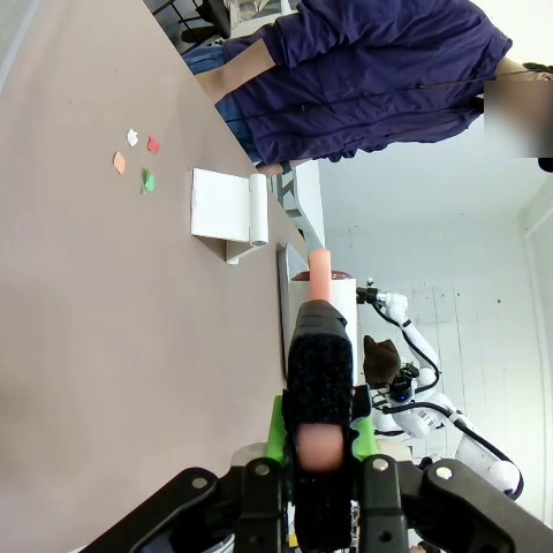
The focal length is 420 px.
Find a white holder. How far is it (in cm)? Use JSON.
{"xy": [227, 204], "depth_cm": 58.9}
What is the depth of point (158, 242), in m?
0.465
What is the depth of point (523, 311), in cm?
365.7
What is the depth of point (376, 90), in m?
0.829
